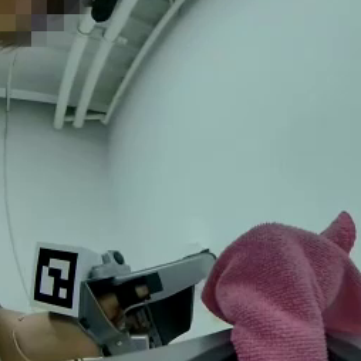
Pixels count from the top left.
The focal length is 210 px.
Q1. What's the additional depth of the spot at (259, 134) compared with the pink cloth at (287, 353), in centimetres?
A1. 61.8

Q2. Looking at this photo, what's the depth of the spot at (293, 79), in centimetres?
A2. 57.9

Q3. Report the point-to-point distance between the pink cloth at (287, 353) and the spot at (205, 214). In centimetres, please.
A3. 83.3

